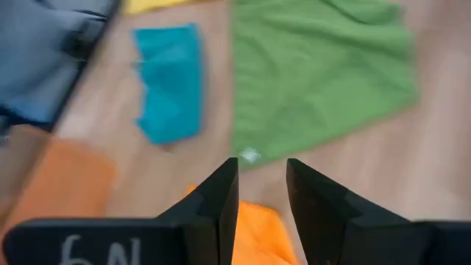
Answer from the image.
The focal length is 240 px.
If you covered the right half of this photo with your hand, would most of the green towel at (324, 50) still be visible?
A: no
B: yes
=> A
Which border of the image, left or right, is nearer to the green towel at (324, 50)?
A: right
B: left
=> A
